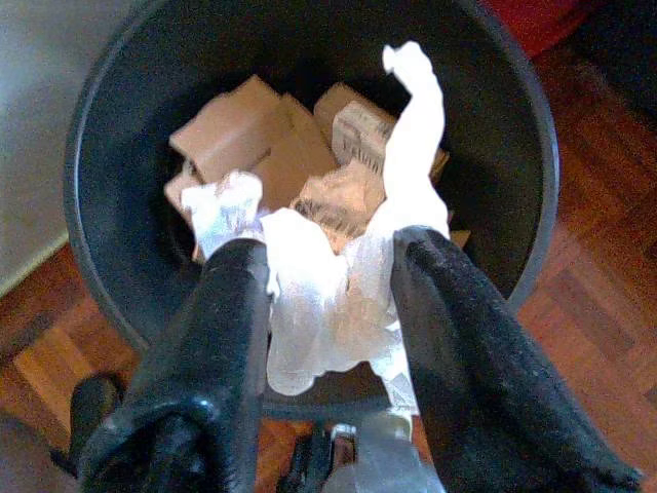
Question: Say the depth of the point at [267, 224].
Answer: 0.104 m

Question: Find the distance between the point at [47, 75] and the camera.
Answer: 0.336 m

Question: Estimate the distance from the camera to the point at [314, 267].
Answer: 0.106 m

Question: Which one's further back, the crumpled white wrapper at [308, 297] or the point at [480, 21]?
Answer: the point at [480, 21]

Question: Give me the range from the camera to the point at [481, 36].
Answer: 0.256 m

